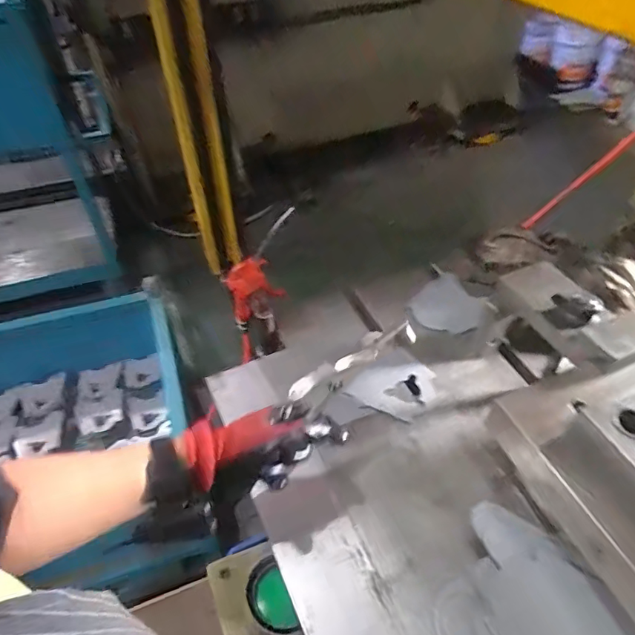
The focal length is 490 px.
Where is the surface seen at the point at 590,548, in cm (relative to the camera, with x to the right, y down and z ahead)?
(23.6, 20.0, 42.0)

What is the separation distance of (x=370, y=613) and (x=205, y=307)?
1.449 metres

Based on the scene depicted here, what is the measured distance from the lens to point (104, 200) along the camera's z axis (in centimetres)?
231.5

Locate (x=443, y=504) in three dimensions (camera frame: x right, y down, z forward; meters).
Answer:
(0.149, 0.222, 0.576)

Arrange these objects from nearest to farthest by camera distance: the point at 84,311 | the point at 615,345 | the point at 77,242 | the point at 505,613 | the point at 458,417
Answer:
the point at 505,613 → the point at 615,345 → the point at 458,417 → the point at 84,311 → the point at 77,242

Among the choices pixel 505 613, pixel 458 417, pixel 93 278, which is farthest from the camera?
pixel 93 278

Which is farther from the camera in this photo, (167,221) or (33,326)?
(167,221)

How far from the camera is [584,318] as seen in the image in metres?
0.572

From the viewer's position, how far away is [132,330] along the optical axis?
1647 millimetres

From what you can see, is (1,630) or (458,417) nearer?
(1,630)

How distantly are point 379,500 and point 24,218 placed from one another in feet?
7.865

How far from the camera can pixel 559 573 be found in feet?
1.456

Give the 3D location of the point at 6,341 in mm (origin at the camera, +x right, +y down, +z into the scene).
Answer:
(-1026, 79, 1600)

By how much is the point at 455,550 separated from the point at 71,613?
1.390ft

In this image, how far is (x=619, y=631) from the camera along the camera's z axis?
0.409 metres

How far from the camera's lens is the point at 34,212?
2.311 meters

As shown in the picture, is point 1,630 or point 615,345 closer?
point 1,630

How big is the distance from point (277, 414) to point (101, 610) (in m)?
0.261

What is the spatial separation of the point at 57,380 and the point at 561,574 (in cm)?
155.4

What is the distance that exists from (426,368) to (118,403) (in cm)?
122.5

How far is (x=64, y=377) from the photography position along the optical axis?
5.212 ft

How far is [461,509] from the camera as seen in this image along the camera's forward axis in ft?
1.872

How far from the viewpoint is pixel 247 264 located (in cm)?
74.4
